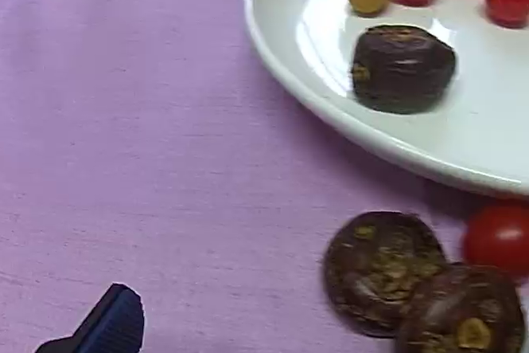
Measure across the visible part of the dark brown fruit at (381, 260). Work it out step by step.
Physical span ≈ 4.1 cm
Opposite edges: (342, 314), (415, 216)
Span in pixels = sqrt((415 - 342)^2 + (314 - 216)^2) = 122 px
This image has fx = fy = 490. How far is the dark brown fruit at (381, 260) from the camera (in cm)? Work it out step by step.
Depth = focal length * physical span / span in pixels = 490 * 4.1 / 122 = 16.5 cm
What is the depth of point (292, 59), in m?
0.220
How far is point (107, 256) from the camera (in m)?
0.169
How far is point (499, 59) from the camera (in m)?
0.242
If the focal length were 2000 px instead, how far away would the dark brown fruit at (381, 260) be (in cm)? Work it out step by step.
Depth = focal length * physical span / span in pixels = 2000 * 4.1 / 122 = 67.2 cm
